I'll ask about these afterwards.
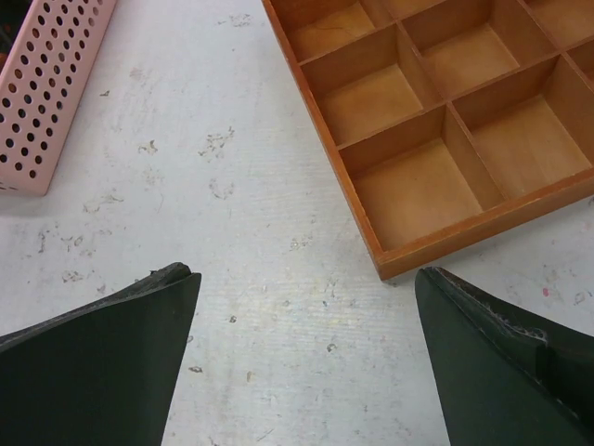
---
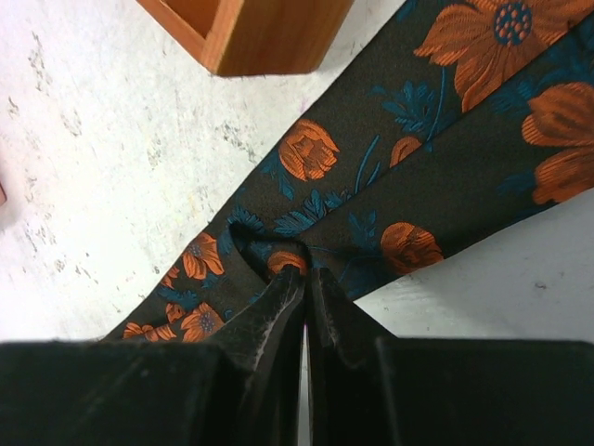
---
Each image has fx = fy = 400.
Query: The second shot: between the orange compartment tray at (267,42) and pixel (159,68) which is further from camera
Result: pixel (159,68)
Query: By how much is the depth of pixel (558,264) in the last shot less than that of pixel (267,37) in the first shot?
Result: 28 centimetres
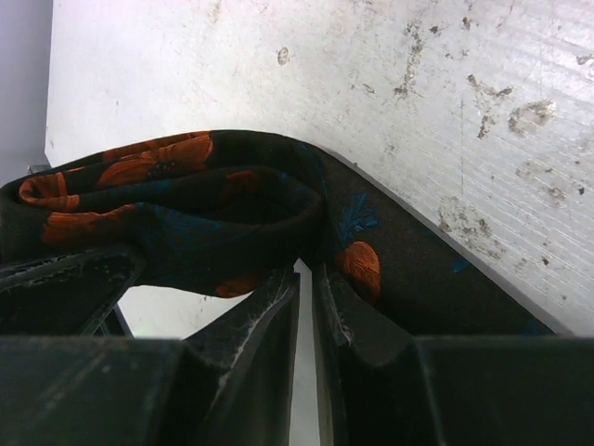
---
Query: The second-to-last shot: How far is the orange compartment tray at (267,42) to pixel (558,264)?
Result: approx. 11 centimetres
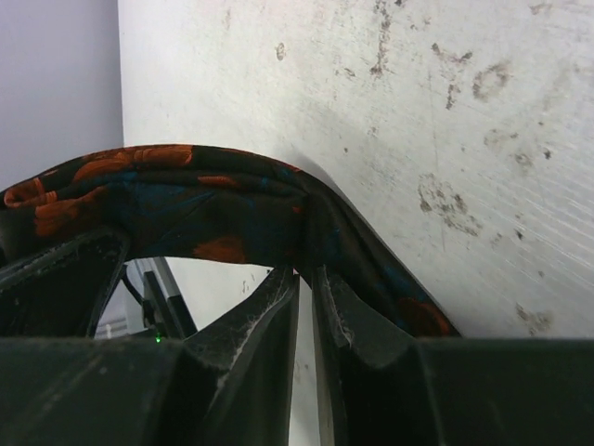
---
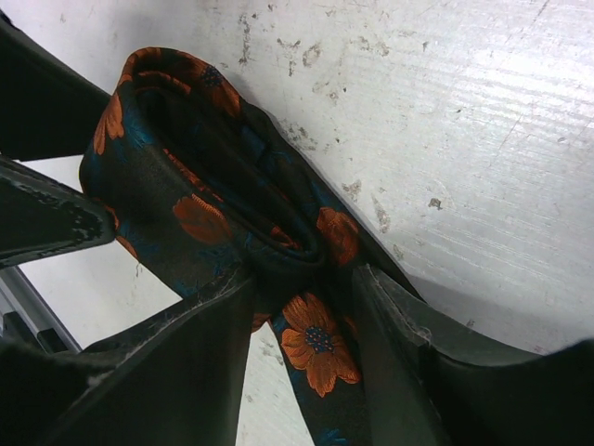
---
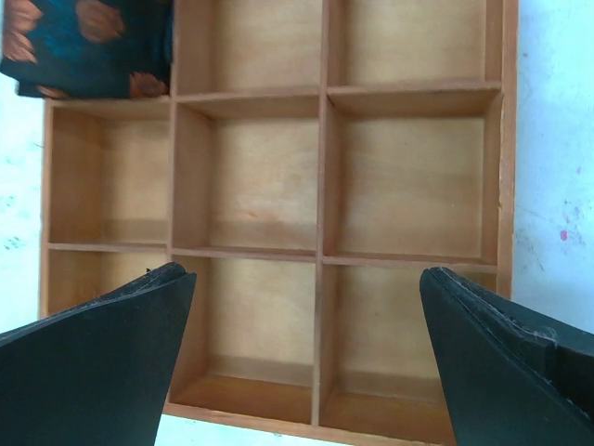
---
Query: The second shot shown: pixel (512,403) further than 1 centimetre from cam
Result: yes
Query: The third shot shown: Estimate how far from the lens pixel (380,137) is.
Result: approx. 13 centimetres
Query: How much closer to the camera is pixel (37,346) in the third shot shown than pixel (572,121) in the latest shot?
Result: 18 centimetres
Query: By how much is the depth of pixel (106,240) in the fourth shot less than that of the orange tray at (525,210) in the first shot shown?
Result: 11 centimetres
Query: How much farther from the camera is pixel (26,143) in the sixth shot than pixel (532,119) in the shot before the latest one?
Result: 20 centimetres
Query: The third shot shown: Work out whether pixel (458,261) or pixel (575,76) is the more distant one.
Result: pixel (458,261)
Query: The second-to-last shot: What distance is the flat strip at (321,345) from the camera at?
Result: approx. 15 centimetres
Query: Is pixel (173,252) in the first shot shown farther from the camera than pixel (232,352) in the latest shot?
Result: yes
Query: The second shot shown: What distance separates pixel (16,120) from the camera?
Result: approx. 32 centimetres
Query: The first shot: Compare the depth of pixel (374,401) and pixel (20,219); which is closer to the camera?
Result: pixel (374,401)
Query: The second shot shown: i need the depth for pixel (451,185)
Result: approx. 12 centimetres
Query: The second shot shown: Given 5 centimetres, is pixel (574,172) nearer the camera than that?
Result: no
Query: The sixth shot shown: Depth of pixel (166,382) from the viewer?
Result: approx. 13 centimetres
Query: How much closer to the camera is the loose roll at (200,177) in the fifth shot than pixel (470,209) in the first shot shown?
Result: 14 centimetres
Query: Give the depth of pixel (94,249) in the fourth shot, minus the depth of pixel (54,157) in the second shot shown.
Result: -16 centimetres
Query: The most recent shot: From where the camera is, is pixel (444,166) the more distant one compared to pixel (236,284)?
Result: no
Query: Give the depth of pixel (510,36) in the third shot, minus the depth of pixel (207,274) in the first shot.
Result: -23 centimetres
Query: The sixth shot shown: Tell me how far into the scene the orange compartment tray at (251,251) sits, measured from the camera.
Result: approx. 24 centimetres
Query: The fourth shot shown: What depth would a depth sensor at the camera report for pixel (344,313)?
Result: approx. 9 centimetres
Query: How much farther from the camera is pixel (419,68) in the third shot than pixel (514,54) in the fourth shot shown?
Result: 3 centimetres
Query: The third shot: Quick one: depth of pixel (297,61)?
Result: approx. 16 centimetres
